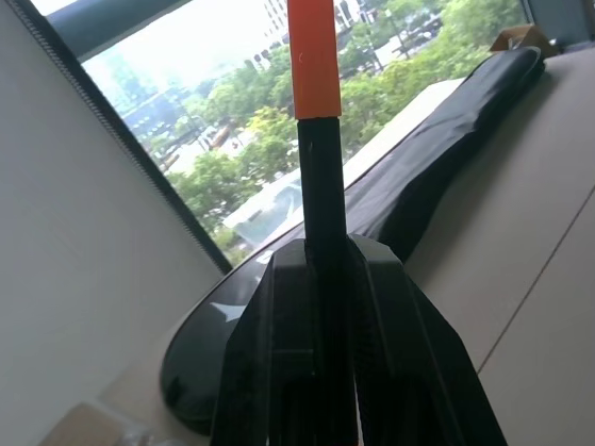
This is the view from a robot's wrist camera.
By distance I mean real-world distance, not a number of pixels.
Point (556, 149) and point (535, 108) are 9.7 centimeters apart.
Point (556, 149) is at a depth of 40.5 centimeters.
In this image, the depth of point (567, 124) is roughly 42.7 centimeters.
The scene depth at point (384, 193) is 41.0 centimeters.
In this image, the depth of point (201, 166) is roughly 112.2 centimeters.
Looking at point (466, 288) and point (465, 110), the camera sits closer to point (466, 288).
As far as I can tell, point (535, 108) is 47.7 centimeters from the camera.
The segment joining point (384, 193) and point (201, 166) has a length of 79.9 centimeters.
